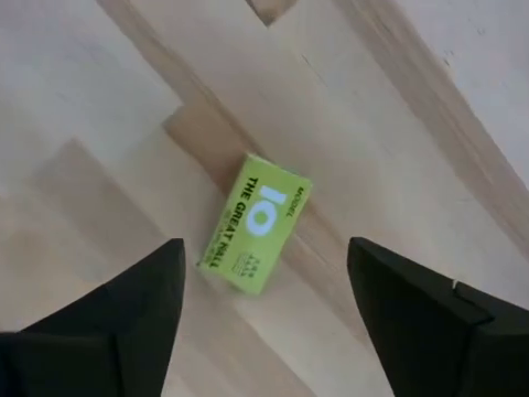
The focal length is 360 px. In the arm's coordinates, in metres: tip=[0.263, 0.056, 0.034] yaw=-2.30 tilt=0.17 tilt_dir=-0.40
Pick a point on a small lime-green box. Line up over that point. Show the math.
Small lime-green box: at (269, 194)
Spot straight below the gripper: (273, 226)
Offset right in the image: about -0.002 m
Offset up in the image: about 0.013 m
Image right, in the arm's axes = (cos(yaw), sin(yaw)) = (cos(-2.30), sin(-2.30)) = (-0.666, -0.746)
Image up, in the arm's axes = (-sin(yaw), cos(yaw)) = (0.746, -0.666)
Move = offset right * image right + offset up * image up = -0.002 * (-0.666, -0.746) + 0.013 * (0.746, -0.666) = (0.011, -0.007) m
Goal = tip + move = (0.263, 0.056) + (0.011, -0.007) = (0.274, 0.049) m
Distance to move = sqrt(0.011^2 + (-0.007)^2) = 0.013 m
Lined up already (within 0.02 m)? 0.013 < 0.02, so yes
